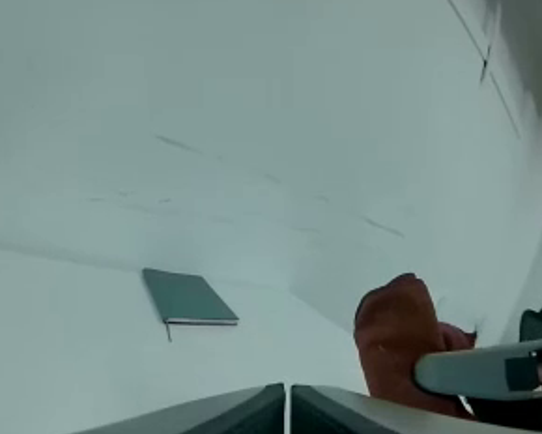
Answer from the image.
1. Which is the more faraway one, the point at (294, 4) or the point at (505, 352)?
The point at (294, 4)
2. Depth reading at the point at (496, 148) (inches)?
63.0 inches
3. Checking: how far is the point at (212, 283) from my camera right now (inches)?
29.5 inches
